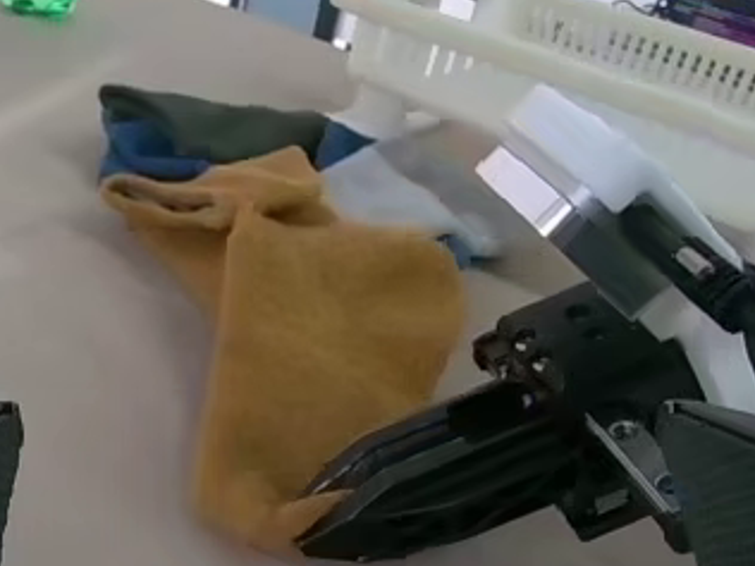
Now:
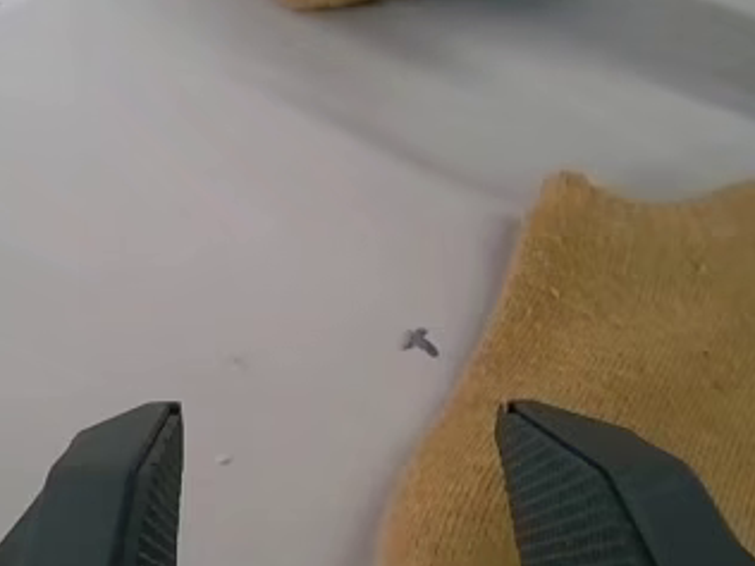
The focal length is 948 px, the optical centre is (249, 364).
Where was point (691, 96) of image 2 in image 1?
hidden
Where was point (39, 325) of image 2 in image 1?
out of view
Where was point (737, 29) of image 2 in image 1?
hidden
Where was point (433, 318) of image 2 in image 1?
out of view
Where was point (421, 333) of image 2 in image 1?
out of view
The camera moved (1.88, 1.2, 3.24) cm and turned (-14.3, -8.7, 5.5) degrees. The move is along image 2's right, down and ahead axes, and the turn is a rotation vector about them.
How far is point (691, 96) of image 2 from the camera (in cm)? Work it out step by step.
Match in image 1: hidden, so can't triangulate
Depth by eye ≈ 27.3 cm
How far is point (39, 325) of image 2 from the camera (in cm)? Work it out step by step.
Match in image 1: out of view, so can't triangulate
Depth by eye ≈ 19.5 cm
